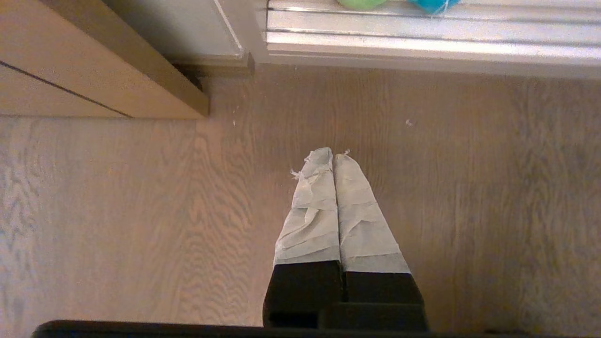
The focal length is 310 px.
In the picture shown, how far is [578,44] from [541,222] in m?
0.337

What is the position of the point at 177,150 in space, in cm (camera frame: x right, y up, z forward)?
(-25.7, 4.8, 63.9)

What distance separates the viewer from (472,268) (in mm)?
599

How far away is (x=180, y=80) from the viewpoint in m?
0.483

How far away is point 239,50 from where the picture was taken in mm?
565

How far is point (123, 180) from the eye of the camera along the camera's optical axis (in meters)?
0.642

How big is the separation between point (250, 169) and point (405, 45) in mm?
381

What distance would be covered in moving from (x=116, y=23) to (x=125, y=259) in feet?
1.616

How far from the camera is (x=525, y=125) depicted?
615 mm

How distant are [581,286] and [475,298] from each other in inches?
8.12

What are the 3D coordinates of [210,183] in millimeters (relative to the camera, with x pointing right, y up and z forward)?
(-186, -21, 632)

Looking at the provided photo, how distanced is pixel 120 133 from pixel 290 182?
379 millimetres

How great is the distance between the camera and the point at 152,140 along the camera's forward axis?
64.3 centimetres

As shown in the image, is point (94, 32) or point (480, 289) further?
point (480, 289)

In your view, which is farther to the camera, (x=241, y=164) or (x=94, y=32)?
(x=241, y=164)

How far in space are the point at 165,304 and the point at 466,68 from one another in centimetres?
78.1

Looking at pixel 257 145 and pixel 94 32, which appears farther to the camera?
pixel 257 145

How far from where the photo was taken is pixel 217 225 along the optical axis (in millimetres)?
626

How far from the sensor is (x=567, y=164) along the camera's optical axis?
607 millimetres

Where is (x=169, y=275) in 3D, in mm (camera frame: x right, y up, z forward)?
(-271, -212, 628)

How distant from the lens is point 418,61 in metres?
0.603
